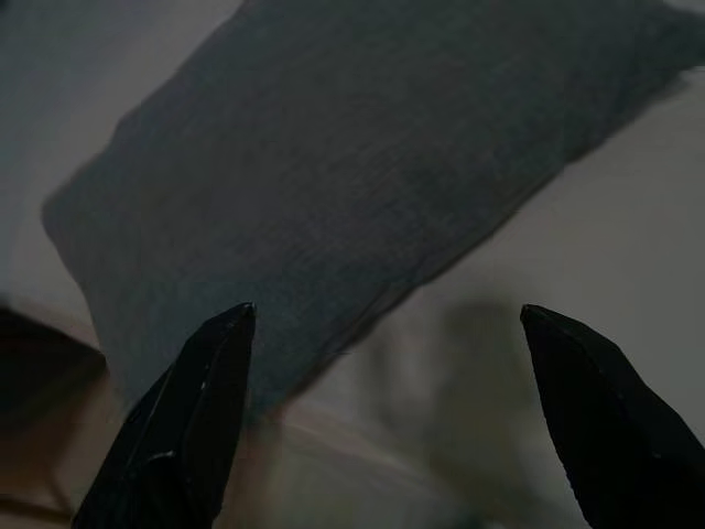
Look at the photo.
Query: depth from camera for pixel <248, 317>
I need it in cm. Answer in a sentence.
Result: The range from the camera to pixel <248, 317> is 10.6cm.
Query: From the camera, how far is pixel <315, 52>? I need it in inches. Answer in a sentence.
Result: The camera sees pixel <315, 52> at a depth of 9.3in.
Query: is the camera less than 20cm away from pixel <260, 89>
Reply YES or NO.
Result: NO
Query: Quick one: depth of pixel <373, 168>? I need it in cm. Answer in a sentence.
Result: Pixel <373, 168> has a depth from the camera of 19.9cm.
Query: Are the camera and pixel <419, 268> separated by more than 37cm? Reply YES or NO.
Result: NO
